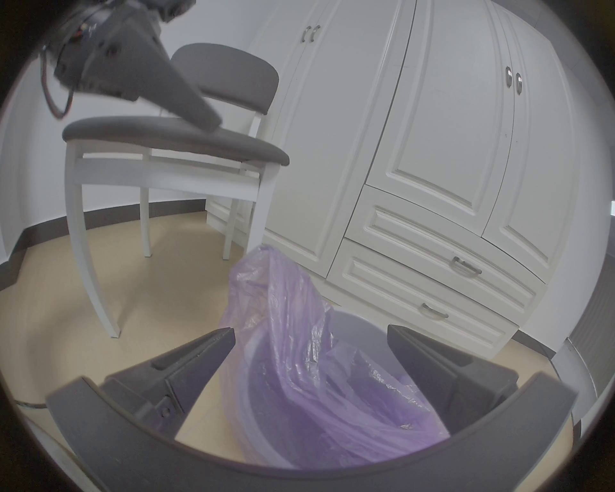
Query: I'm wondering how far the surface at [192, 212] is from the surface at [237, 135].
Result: 1041 mm
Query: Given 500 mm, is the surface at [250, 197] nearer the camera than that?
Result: yes
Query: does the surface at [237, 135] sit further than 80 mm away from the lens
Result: yes
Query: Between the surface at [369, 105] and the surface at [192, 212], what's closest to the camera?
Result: the surface at [369, 105]
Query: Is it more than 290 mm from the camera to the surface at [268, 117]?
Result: yes
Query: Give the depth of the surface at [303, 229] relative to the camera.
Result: 614 mm
